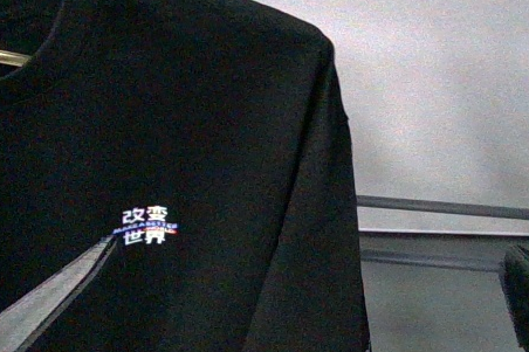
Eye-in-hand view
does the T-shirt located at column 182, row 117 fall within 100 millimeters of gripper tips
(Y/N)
N
